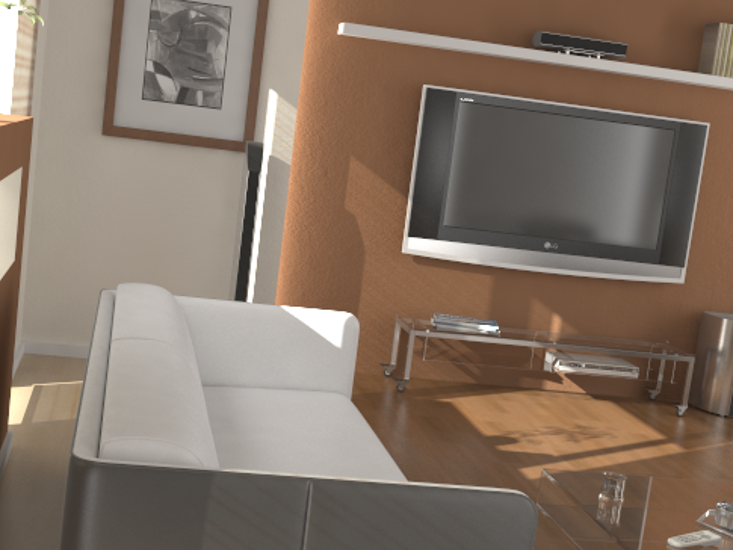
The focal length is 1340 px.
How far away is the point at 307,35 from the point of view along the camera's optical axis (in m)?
6.93

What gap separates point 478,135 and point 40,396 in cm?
268

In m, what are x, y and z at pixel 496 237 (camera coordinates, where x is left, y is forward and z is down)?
(-0.69, 7.14, -0.20)

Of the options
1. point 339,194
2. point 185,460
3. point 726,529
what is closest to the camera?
point 185,460

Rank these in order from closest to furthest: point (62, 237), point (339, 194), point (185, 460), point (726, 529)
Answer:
point (185, 460), point (726, 529), point (62, 237), point (339, 194)

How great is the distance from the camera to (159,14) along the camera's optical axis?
21.5 ft

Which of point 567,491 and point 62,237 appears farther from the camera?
point 62,237

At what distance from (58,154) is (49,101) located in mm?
254

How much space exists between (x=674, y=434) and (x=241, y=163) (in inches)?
100

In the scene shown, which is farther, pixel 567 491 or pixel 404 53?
pixel 404 53

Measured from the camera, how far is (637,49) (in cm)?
723

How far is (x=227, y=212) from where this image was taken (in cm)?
673

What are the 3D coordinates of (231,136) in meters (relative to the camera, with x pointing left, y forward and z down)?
(0.66, 6.67, -0.68)

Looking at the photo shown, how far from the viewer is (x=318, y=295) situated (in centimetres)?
712

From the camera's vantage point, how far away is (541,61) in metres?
6.99

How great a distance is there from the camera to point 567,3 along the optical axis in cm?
713

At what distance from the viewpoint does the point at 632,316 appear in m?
7.42

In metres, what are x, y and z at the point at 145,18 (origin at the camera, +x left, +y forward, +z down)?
(1.06, 6.54, -1.23)

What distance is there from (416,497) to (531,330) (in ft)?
15.4

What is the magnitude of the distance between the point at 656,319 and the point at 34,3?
3827 millimetres

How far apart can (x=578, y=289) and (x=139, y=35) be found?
8.83 ft

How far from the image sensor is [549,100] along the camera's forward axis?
283 inches

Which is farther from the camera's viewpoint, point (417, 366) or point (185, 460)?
point (417, 366)
